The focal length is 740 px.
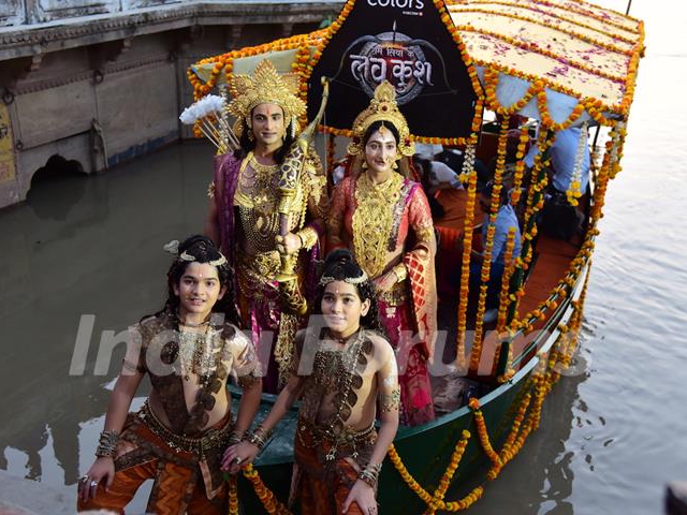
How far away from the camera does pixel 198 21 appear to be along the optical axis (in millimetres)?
10569

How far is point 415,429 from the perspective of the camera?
3.69 meters

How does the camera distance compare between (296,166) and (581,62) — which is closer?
(296,166)

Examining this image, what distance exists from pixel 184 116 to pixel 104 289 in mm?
3735

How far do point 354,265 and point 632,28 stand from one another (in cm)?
445

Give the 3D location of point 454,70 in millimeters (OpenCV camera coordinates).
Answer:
(571, -964, 3793)

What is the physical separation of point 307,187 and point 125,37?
635 centimetres

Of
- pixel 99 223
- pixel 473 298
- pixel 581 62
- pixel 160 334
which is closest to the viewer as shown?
pixel 160 334

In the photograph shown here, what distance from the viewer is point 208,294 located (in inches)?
114

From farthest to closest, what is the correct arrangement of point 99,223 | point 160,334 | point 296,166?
point 99,223
point 296,166
point 160,334

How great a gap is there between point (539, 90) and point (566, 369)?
11.5ft

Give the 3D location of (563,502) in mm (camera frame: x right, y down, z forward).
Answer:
(1518, 1697, 5111)

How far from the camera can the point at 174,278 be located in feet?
9.63

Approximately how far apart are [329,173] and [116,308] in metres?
2.87

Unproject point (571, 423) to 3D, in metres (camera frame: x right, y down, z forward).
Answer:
(1.81, 1.32, 5.88)

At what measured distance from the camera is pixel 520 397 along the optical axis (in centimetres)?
479

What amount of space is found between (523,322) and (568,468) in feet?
5.57

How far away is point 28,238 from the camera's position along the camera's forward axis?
8.17 metres

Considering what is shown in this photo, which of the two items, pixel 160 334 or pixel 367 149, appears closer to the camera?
pixel 160 334

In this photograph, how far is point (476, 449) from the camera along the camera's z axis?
4.38 metres

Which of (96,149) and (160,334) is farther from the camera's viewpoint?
(96,149)

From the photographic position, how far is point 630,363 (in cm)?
673

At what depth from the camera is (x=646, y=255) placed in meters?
8.80
